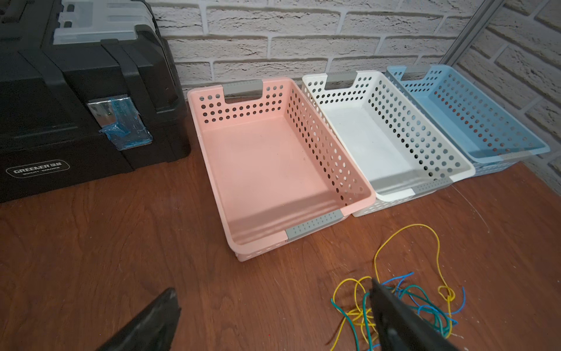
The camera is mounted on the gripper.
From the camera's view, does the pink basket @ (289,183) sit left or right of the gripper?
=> right
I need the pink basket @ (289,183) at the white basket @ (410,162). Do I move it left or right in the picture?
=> right
